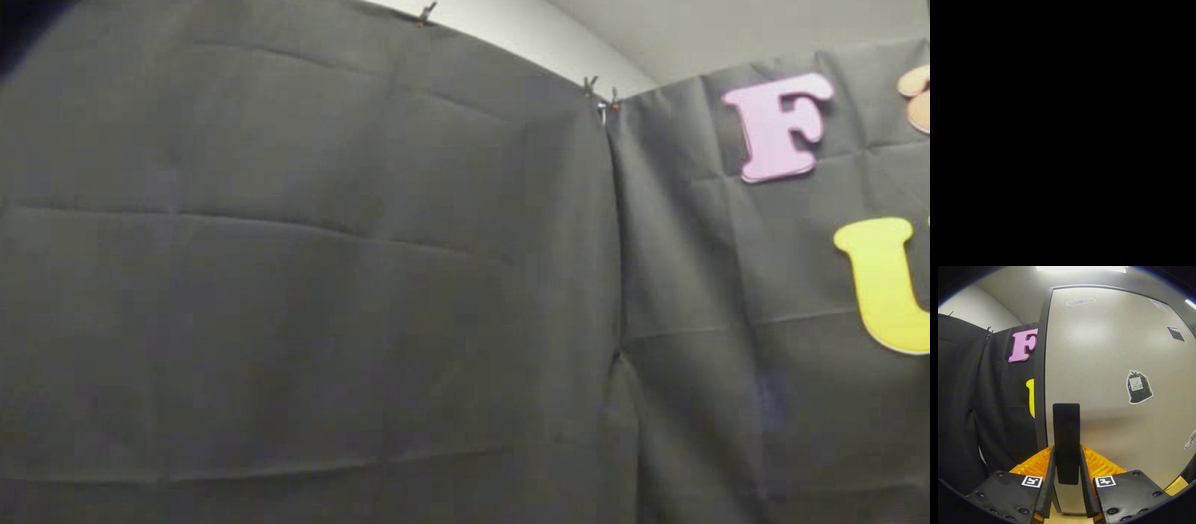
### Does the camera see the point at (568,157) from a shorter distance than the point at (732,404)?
No.

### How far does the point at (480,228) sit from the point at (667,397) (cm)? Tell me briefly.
Roughly 60.1 centimeters.

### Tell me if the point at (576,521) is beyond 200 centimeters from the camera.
No.

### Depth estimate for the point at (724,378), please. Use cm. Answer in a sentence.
It's 88.1 centimeters away.

